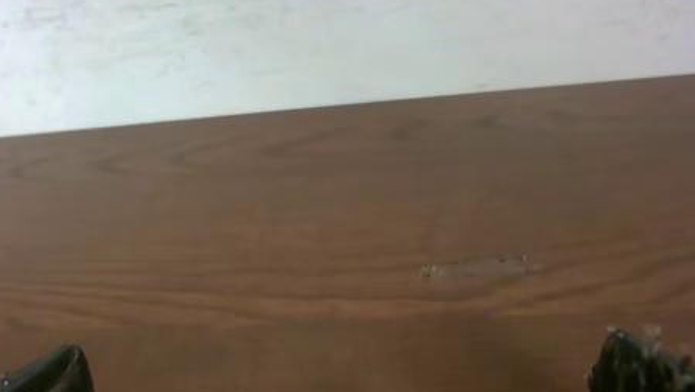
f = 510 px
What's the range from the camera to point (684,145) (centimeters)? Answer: Estimated at 46.9 cm.
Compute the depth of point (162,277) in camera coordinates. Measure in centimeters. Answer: The depth is 38.3 cm.
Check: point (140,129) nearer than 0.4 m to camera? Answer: no
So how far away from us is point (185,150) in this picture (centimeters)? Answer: Around 56.7 cm.
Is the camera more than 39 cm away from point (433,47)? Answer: yes
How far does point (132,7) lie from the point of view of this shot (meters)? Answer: Its depth is about 0.564 m.
